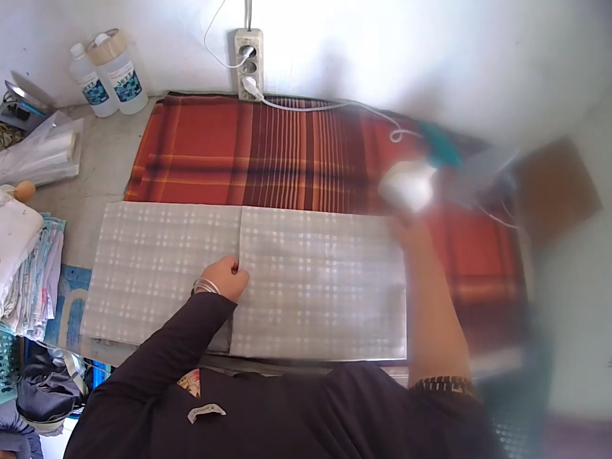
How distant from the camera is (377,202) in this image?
607mm

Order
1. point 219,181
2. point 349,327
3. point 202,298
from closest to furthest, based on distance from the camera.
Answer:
point 202,298 → point 349,327 → point 219,181

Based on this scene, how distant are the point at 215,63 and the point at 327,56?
262mm

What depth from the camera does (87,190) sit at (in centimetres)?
51.3

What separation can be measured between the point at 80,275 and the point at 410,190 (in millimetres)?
681

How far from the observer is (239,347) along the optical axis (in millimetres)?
441

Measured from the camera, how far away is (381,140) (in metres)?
0.679

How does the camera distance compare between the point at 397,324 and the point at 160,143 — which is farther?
the point at 160,143

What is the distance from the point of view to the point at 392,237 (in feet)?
1.827

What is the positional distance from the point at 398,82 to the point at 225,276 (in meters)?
0.613

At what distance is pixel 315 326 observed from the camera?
1.587 ft

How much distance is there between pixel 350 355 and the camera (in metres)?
0.463

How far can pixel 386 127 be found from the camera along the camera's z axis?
0.698 meters

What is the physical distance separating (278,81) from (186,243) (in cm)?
44.6

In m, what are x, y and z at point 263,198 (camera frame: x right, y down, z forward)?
(-0.085, -0.062, 0.569)

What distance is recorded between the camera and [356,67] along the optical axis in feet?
1.988

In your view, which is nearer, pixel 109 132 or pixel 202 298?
pixel 202 298

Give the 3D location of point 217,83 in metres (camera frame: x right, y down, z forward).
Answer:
(-0.207, -0.370, 0.629)

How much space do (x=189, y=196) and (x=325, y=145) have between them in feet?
1.068

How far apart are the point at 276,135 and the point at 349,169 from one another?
18.1cm

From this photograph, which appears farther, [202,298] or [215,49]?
[215,49]

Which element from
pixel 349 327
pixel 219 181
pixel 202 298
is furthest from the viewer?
pixel 219 181

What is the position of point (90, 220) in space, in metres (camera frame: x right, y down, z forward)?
(-0.460, -0.024, 0.491)
